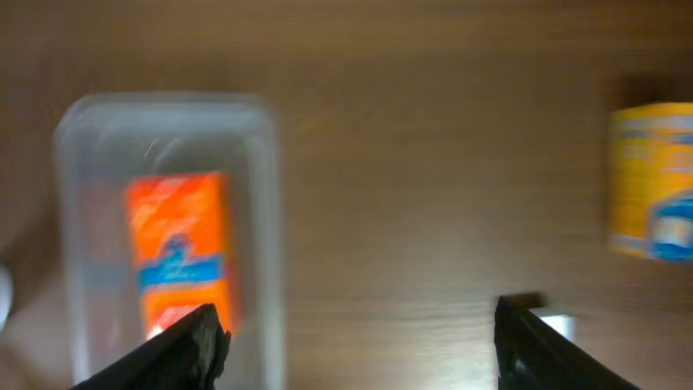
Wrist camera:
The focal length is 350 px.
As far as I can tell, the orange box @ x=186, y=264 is 28.1 centimetres from the camera.
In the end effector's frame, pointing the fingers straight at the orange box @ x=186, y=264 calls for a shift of 12.7 centimetres left and 9.7 centimetres down.
